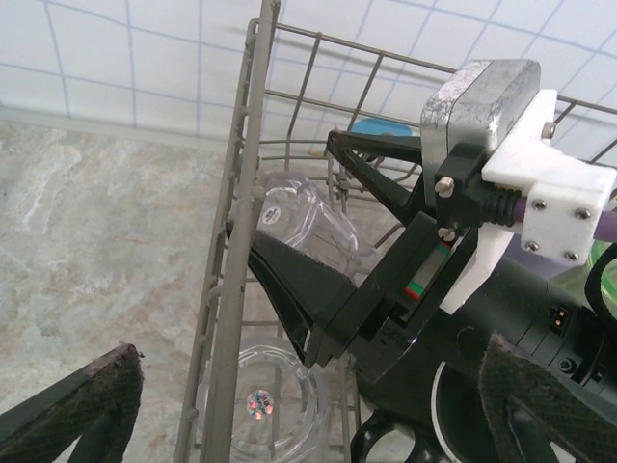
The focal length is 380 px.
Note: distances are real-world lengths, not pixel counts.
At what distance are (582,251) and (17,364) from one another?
0.350 m

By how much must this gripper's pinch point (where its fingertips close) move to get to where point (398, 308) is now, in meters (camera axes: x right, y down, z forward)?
(0.033, -0.005, 0.046)

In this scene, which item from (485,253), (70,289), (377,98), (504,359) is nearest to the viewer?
(504,359)

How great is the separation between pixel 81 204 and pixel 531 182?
15.14 inches

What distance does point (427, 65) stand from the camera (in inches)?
15.99

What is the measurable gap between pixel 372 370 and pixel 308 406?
0.160 m

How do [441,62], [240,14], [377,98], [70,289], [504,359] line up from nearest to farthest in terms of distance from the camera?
[504,359]
[70,289]
[240,14]
[441,62]
[377,98]

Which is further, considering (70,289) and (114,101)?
(114,101)

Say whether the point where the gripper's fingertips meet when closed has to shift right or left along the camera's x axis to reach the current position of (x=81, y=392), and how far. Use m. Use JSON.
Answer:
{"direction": "left", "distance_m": 0.044}

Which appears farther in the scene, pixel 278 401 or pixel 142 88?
pixel 142 88

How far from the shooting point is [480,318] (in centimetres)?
15.2

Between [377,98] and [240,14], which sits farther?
[377,98]

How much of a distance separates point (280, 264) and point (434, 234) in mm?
64

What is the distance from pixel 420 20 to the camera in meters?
0.382

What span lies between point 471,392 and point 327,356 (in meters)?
0.102

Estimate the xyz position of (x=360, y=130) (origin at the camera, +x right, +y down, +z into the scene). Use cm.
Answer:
(6.8, -13.2, 48.8)

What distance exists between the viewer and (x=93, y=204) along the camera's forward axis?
36.8 cm

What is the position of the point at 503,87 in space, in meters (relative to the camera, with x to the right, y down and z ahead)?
(0.059, -0.044, 0.112)

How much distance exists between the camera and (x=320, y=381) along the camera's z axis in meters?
0.304

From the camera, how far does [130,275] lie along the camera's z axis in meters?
0.337

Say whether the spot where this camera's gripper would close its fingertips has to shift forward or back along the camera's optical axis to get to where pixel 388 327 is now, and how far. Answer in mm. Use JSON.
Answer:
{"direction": "forward", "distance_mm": 45}

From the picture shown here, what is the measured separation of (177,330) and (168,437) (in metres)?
0.082

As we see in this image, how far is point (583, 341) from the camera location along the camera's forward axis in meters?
0.147

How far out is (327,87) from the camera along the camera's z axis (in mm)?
438

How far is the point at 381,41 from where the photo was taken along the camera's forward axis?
0.397 meters

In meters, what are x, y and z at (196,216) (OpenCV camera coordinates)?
(-0.115, -0.017, 0.390)

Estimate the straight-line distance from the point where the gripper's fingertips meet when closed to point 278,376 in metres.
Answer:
0.228
